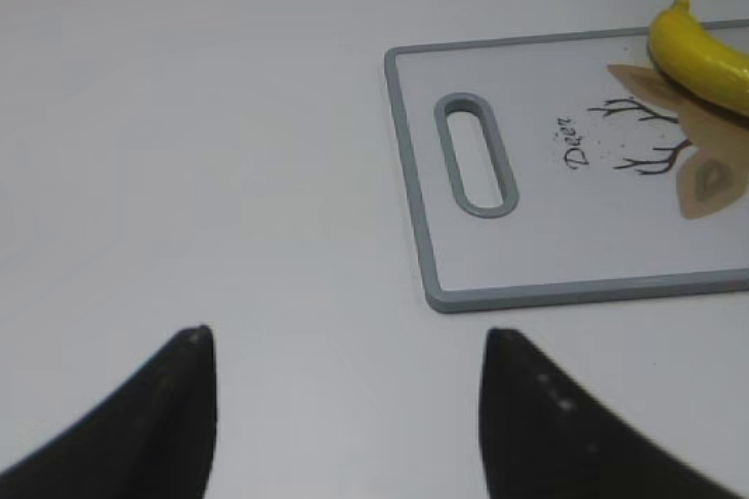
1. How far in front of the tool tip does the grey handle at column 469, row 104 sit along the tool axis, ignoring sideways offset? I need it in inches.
~14.7 inches.
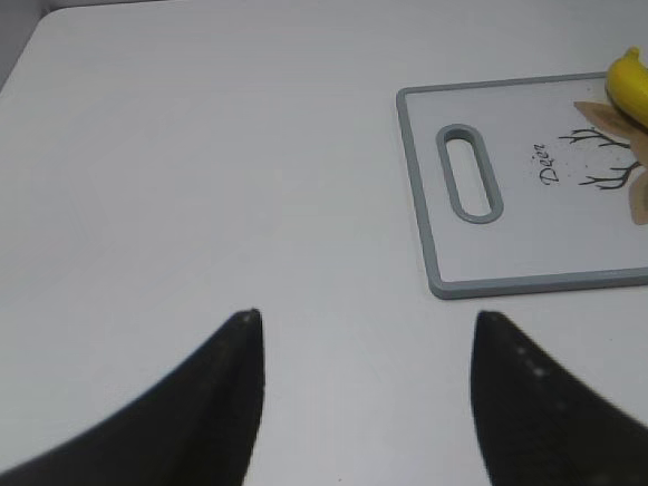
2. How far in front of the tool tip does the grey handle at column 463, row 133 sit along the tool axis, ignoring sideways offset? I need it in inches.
~14.7 inches.
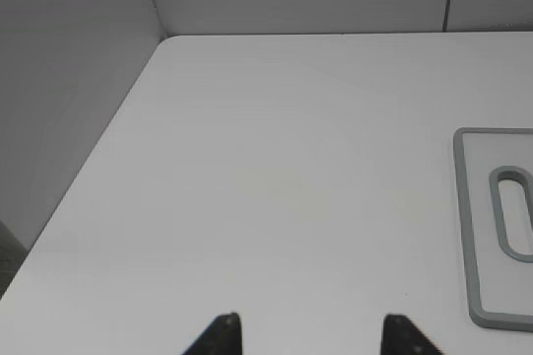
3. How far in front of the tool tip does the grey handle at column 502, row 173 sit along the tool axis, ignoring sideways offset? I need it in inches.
~13.6 inches.
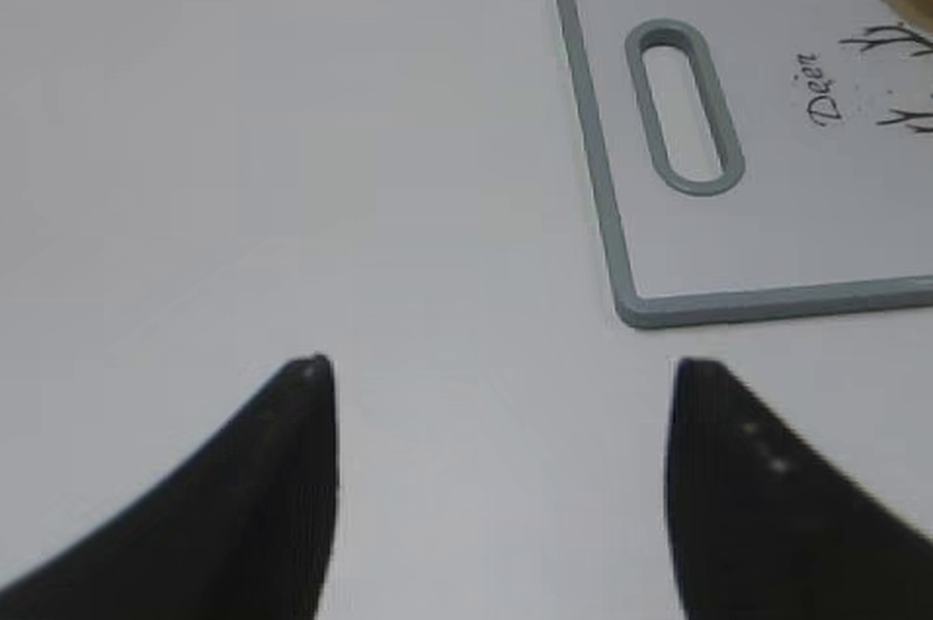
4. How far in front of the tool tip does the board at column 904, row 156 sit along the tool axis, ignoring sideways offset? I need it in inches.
~11.7 inches.
